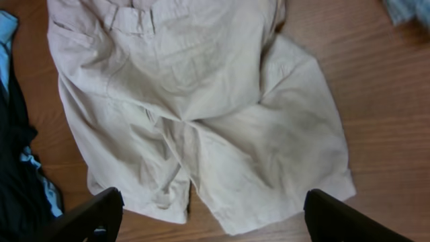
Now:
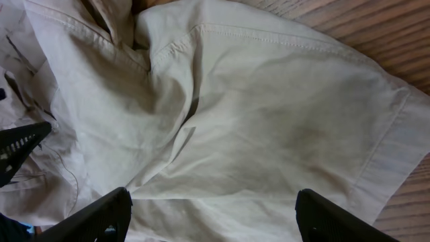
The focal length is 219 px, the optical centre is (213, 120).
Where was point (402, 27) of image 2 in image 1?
[383, 147]
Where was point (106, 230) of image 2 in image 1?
on the gripper
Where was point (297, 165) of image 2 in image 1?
hidden
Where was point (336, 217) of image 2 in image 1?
on the gripper
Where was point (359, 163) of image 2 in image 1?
hidden
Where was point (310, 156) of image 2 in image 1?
hidden
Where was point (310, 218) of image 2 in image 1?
on the gripper
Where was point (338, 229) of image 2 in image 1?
on the gripper
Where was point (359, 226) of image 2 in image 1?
on the gripper
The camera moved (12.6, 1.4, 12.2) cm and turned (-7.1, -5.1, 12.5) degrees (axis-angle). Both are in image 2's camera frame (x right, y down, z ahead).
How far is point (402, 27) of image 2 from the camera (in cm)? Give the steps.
In image 1: (383, 147)
Lens distortion: small
Without the rotation = (383, 147) rotated by (7.1, 5.1, -12.5) degrees = (416, 78)
Disparity in y = 78 - 27 = 51 px
Pixels from centre = 78 - 120 = -42 px
Depth = (focal length * move down - pixels from centre * move ahead) / disparity = (219 * 1.4 - (-42) * 12.2) / 51 = (306.6 - (-512.4)) / 51 = 819 / 51 = 16.1 cm
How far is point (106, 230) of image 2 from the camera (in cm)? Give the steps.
In image 1: it moves with the camera, so can't triangulate
Estimated depth ≈ 7.6 cm
